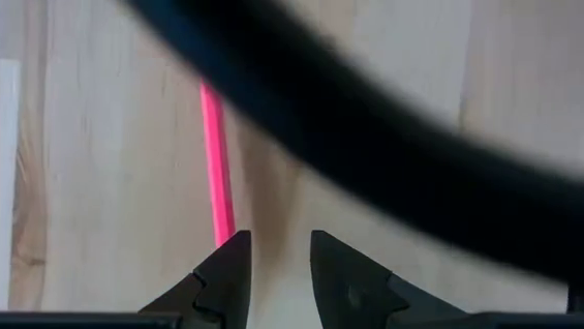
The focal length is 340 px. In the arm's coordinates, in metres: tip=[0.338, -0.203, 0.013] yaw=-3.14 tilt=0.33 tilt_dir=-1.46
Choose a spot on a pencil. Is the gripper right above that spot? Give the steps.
Pencil: pixel (217, 155)
Going straight down, the gripper lands at: (283, 235)
Gap right in the image: about -0.026 m
Gap up in the image: about 0.032 m
Image right, in the arm's axes = (cos(yaw), sin(yaw)) = (cos(-3.14), sin(-3.14)) = (-1.000, -0.002)
Image up, in the arm's axes = (-sin(yaw), cos(yaw)) = (0.002, -1.000)
Move = gap right * image right + gap up * image up = -0.026 * (-1.000, -0.002) + 0.032 * (0.002, -1.000) = (0.026, -0.032) m
Target = tip + move = (0.338, -0.203) + (0.026, -0.032) = (0.364, -0.235) m
Distance to move = sqrt(0.026^2 + (-0.032)^2) = 0.041 m
Lined up (within 0.02 m)? 0.041 >= 0.02, so no
